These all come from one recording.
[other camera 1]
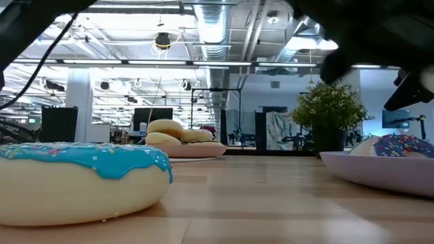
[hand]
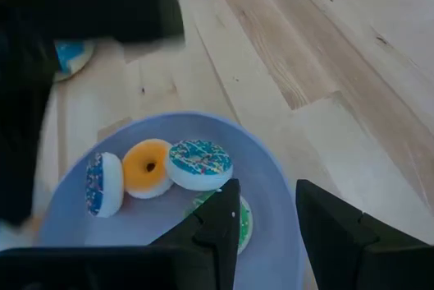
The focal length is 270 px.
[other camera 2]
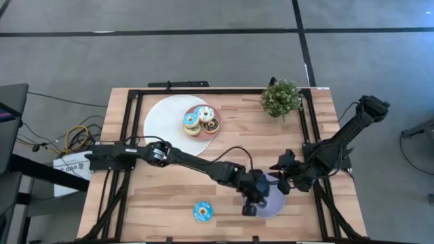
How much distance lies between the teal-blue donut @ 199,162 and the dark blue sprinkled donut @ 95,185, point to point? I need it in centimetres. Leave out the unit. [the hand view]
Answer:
7.8
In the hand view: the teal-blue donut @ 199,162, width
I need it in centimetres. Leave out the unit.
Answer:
4.5
